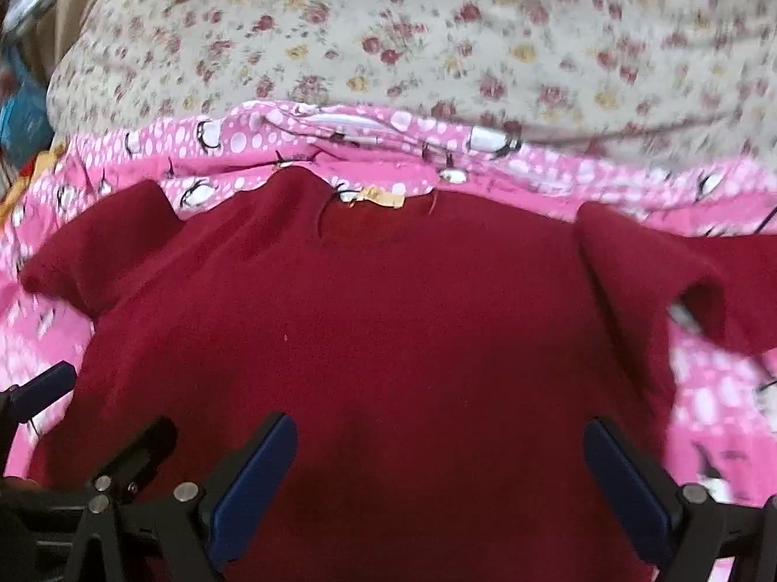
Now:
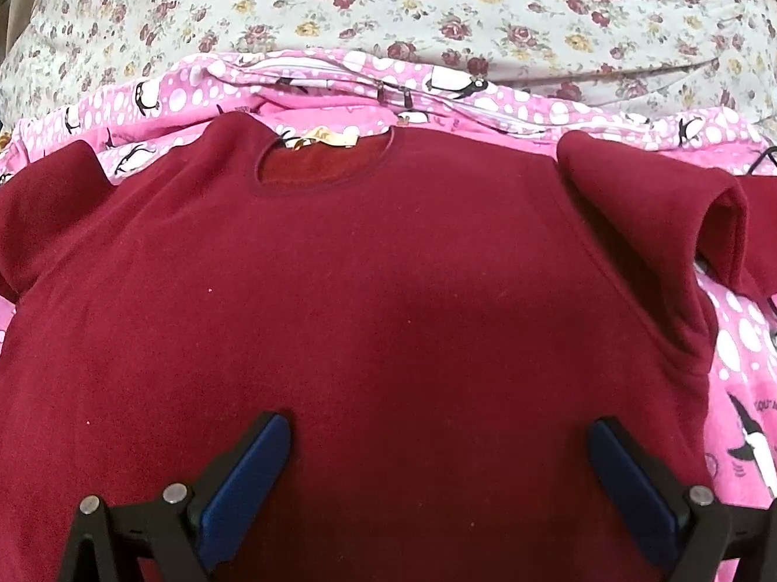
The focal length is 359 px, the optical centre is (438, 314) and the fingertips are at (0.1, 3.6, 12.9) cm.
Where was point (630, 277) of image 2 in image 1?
[624, 340]
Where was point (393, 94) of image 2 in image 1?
[436, 154]
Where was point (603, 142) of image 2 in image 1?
[615, 217]
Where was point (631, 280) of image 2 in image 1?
[623, 340]
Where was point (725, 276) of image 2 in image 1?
[716, 336]
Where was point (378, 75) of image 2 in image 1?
[422, 135]
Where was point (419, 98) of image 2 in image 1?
[459, 158]
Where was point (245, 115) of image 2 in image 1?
[303, 169]
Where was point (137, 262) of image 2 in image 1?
[217, 301]
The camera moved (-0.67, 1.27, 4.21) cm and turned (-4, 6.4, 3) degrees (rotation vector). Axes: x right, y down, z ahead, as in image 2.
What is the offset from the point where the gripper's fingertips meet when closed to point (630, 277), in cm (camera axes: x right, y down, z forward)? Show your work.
In image 1: (624, 340)
Lens distortion: noticeable, but triangulation still works here
With the camera's turn undone = (624, 340) rotated by (4, -6.4, -3) degrees = (576, 306)
Shift in x = 576 - 630 = -54 px
Pixels from centre = 576 - 438 = 138 px
Depth = (focal length × move right - pixels from centre × move ahead) / shift = (359 × (-0.67) - 138 × 4.21) / (-54) = (-240.53 - 580.98) / (-54) = -821.51 / (-54) = 15.2 cm
Right of the camera ≈ 9.1 cm
Down from the camera ≈ -1.8 cm
Offset = (right, down, depth) - fingertips = (9.1, -1.8, 15.2) - (0.1, 3.6, 12.9) = (9.0, -5.4, 2.3) cm
If I closed now, would that point be between the fingertips? no
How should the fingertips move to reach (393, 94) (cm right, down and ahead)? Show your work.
In image 1: (436, 154)
Lens distortion: too large to triangulate
Depth ≈ 25.9 cm
Right of the camera ≈ -3.8 cm
Down from the camera ≈ -18.6 cm
Offset = (right, down, depth) - fingertips = (-3.8, -18.6, 25.9) - (0.1, 3.6, 12.9) = (-3.9, -22.2, 13.0) cm
If I closed now, would that point be between the fingertips? no
